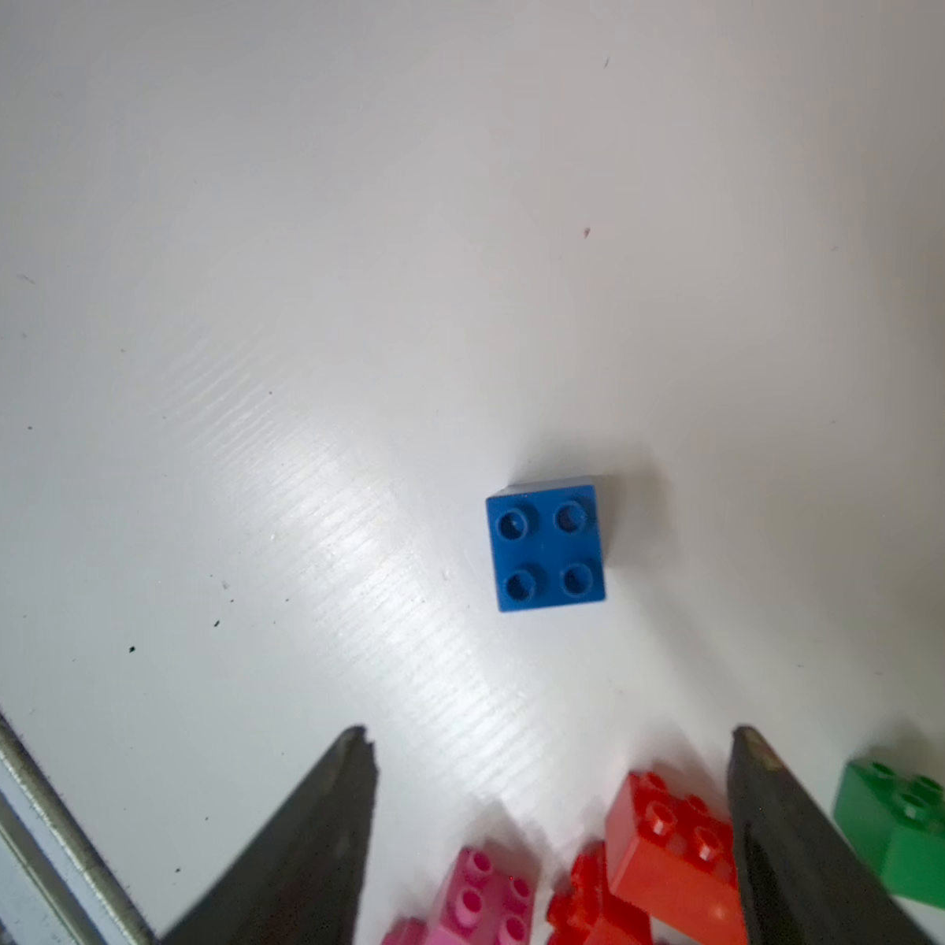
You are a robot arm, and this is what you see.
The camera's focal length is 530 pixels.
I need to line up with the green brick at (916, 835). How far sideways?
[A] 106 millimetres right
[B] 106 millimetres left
A
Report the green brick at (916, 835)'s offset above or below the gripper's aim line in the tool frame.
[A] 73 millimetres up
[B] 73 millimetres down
B
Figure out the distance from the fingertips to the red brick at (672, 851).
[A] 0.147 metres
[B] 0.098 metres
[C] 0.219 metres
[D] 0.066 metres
B
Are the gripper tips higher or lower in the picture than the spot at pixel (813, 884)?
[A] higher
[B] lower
A
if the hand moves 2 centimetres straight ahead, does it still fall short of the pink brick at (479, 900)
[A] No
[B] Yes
B
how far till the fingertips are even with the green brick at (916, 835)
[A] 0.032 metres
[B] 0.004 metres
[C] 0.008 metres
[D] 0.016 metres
A
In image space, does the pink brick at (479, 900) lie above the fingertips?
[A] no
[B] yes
A
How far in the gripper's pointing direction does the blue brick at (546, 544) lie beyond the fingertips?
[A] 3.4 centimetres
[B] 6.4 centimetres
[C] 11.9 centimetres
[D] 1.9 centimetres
B
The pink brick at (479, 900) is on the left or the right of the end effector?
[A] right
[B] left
B
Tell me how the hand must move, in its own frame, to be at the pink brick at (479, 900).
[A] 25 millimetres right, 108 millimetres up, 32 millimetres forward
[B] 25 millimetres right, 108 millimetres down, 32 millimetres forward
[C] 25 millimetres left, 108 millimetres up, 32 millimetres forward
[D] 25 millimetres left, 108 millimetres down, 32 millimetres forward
D
